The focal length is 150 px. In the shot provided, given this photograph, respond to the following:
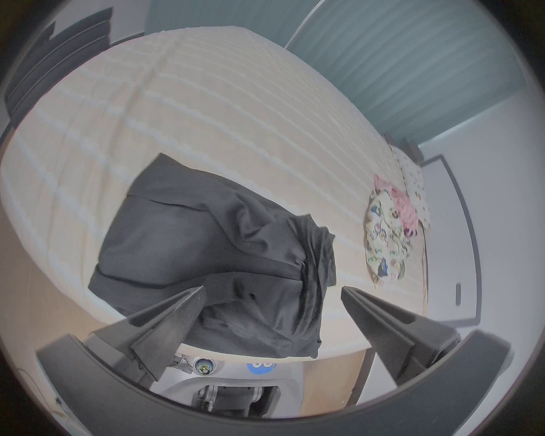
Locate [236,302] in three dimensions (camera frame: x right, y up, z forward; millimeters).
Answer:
(-38, -93, 147)

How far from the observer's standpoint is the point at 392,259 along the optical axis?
31.7cm

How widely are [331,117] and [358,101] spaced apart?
1098 mm

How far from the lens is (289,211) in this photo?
0.24 meters

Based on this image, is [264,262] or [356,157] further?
[356,157]

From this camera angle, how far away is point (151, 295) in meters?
0.11

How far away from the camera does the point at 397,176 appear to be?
0.81 meters

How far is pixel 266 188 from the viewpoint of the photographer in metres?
0.23

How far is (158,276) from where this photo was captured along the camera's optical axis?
118 millimetres

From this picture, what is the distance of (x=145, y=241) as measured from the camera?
0.383ft

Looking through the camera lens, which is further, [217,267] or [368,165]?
[368,165]

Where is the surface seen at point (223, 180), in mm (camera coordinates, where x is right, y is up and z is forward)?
(-63, 51, 190)

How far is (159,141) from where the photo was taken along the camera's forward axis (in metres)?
0.16

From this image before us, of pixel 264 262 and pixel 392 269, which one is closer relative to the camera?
pixel 264 262

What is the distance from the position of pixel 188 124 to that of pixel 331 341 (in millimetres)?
451

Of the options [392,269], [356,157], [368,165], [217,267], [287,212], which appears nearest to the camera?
[217,267]

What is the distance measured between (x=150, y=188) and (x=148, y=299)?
0.11 m

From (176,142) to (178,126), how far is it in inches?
1.39

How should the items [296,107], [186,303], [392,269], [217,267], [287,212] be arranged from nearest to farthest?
[186,303]
[217,267]
[287,212]
[392,269]
[296,107]

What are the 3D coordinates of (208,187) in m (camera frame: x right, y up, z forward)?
(-0.073, 0.036, 0.163)

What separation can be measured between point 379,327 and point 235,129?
0.30m

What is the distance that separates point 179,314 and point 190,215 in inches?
4.05

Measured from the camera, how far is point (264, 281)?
0.17 metres
